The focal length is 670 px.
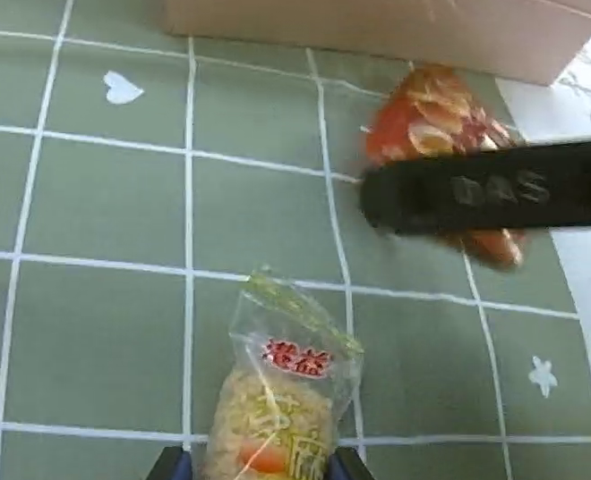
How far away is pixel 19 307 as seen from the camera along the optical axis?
0.557 ft

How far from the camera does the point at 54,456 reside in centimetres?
15.3

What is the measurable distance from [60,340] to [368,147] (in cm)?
12.7

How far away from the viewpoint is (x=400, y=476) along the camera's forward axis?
0.590 feet

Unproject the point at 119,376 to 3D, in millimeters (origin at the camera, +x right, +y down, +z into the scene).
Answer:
(-46, 36, 169)

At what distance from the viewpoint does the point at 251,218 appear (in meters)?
0.211

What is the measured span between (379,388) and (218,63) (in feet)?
0.440

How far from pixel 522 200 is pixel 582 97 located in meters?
0.233

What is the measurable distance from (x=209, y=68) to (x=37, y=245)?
3.93 inches

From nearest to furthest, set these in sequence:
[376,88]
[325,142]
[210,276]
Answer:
[210,276] < [325,142] < [376,88]

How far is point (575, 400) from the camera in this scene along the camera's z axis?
217 millimetres

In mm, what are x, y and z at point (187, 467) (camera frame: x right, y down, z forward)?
(-22, 47, 132)

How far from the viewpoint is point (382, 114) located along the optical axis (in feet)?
0.818

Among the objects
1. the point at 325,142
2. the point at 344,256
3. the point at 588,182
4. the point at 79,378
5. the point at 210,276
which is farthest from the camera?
the point at 325,142

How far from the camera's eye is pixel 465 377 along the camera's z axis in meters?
0.206

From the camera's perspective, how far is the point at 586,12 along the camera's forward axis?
28.3 cm

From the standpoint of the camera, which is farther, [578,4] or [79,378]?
[578,4]

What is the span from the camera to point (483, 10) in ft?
0.891

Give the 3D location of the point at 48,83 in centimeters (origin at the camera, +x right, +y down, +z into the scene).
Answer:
(-8.4, -5.6, 21.6)

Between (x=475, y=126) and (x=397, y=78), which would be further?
(x=397, y=78)

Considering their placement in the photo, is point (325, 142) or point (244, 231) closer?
point (244, 231)

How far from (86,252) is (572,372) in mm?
170

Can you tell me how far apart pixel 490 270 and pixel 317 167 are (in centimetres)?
7.2
